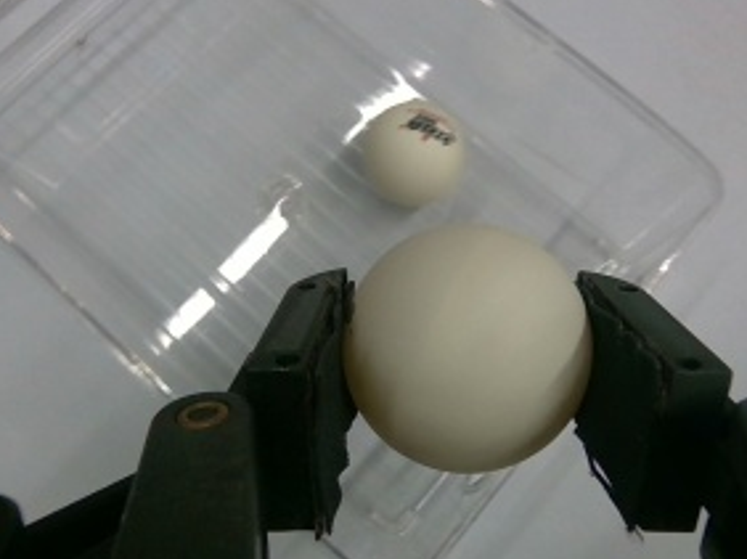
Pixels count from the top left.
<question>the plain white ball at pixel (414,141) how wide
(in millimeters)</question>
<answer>36</answer>
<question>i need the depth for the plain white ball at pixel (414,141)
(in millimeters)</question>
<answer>205</answer>
